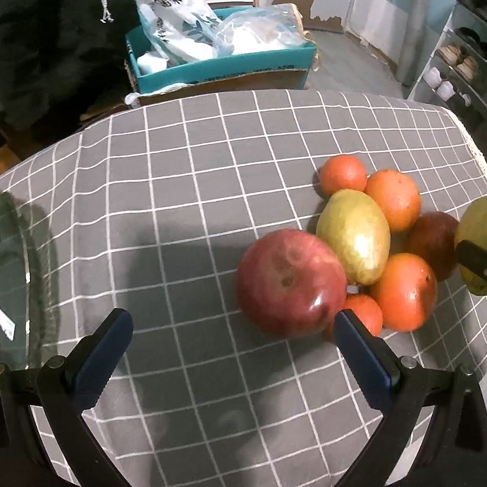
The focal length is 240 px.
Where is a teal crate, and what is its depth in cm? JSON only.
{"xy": [216, 68], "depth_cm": 33.8}
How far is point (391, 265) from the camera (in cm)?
16.0
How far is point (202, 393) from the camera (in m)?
0.152
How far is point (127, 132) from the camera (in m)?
0.222
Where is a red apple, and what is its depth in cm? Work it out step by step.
Position in the image: (291, 279)
Edge pixels: (254, 322), (327, 246)
Size in the image = √((327 − 254)² + (322 − 246)²) = 105 px
True size ≈ 6.4 cm
Depth = focal length × true size / size in the image = 240 × 6.4 / 105 = 14.6 cm
